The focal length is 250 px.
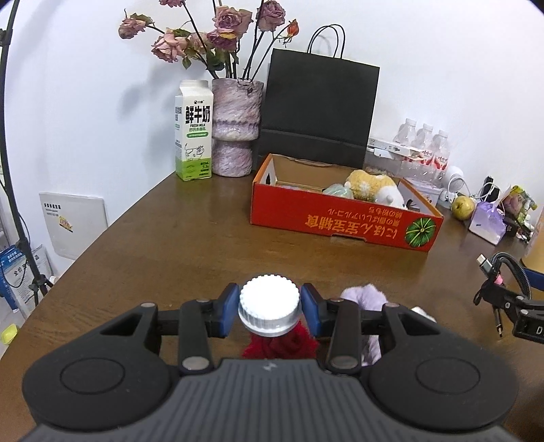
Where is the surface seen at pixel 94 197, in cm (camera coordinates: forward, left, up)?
(76.9, 65.0, 10.9)

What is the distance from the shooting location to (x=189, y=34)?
0.44 meters

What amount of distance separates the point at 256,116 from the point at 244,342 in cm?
49.3

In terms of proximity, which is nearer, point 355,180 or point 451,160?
point 355,180

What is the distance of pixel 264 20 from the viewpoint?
1.234 feet

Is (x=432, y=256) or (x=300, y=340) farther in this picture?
(x=432, y=256)

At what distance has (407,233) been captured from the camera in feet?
1.23

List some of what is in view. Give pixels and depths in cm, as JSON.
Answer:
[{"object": "white ribbed cap", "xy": [270, 305], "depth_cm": 13.1}]

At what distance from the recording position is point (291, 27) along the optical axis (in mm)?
354

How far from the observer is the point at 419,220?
0.36m

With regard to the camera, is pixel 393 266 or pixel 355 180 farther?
pixel 355 180

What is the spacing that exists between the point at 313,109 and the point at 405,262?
0.38 meters

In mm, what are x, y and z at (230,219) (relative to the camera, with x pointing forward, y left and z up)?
(412, 65, 11)

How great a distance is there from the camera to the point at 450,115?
0.58 metres

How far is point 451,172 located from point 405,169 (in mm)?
168

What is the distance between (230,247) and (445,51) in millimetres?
815

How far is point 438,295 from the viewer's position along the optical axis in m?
0.29

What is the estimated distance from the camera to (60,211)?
79.4 centimetres
